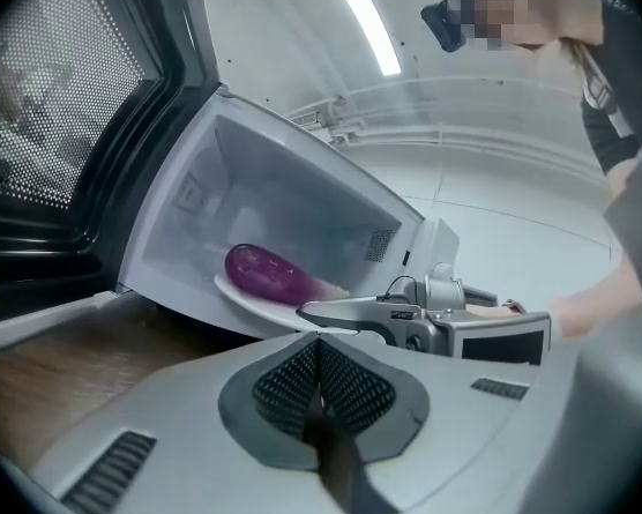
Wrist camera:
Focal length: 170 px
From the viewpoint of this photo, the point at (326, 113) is 221 cm away.
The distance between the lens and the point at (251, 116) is 15 cm.
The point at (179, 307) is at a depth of 14 cm.
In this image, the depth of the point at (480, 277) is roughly 136 cm.
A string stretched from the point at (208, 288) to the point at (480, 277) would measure 208 cm.
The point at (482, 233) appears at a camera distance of 144 cm.
